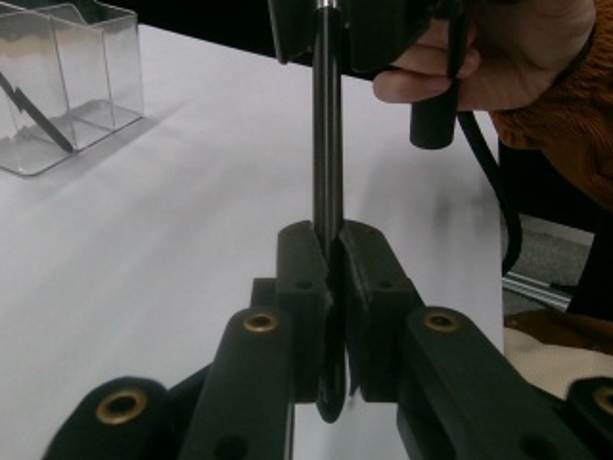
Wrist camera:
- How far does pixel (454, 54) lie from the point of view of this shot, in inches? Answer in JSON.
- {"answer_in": 6.3}
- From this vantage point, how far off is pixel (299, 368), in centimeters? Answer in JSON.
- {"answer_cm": 7.8}
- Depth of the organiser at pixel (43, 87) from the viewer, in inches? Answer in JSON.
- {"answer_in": 10.1}
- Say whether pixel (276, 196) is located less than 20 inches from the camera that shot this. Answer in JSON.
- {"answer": true}
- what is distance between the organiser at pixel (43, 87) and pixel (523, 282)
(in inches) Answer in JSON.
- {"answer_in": 56.0}
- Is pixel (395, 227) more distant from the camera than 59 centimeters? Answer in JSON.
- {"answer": false}
